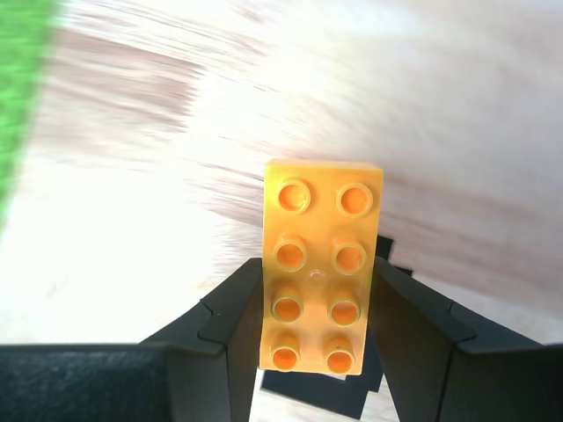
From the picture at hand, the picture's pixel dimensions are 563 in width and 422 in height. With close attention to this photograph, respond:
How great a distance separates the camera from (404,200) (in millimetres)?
189

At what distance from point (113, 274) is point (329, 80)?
6.54 inches

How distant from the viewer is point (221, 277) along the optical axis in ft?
0.647

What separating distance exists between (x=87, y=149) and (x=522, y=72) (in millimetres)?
245

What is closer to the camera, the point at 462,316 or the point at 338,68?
the point at 462,316

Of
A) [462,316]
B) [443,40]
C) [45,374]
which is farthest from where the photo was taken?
[443,40]

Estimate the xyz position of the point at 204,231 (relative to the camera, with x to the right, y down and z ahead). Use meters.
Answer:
(-0.047, 0.012, 0.197)

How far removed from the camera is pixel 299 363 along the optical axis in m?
0.108

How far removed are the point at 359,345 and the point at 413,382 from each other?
34 millimetres

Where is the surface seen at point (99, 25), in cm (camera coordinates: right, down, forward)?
(-10.9, -10.7, 19.9)

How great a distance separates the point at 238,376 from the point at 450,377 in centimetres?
3.9

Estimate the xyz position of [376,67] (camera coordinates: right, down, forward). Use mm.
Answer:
(49, -78, 188)

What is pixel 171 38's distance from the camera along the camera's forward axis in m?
0.196

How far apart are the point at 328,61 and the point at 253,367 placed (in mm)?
163

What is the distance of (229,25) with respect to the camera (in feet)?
0.635

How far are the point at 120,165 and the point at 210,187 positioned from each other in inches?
2.16

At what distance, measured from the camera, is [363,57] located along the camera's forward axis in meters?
0.188

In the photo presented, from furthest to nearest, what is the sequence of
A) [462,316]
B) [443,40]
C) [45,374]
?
1. [443,40]
2. [462,316]
3. [45,374]

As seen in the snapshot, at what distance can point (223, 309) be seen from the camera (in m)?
0.070

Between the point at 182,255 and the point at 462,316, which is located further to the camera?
the point at 182,255

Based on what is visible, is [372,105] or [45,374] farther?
[372,105]

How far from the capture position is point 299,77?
0.628 feet

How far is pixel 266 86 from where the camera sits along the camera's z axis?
193 millimetres
